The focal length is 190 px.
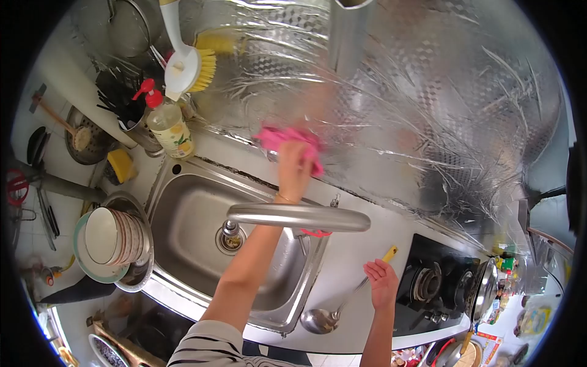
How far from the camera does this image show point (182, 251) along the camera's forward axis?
0.54 m

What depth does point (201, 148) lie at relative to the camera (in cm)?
49.4

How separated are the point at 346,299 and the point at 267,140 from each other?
0.49 m

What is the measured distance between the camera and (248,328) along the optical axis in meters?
0.41

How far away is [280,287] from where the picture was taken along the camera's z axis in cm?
54.1

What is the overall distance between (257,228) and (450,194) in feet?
1.46

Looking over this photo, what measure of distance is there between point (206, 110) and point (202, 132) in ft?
0.30

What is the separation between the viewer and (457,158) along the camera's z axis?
0.22 m

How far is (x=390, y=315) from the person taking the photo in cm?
34.7

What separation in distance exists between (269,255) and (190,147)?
338mm

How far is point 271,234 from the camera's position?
1.233 feet

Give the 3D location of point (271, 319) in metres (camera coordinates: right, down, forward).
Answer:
(-0.065, 0.368, 0.442)

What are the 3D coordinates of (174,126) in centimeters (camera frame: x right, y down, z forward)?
(-26.3, -14.0, 33.7)

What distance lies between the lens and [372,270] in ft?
1.45

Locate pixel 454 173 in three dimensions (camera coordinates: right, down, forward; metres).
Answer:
(0.300, -0.031, 0.257)

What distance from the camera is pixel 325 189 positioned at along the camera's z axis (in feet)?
1.76
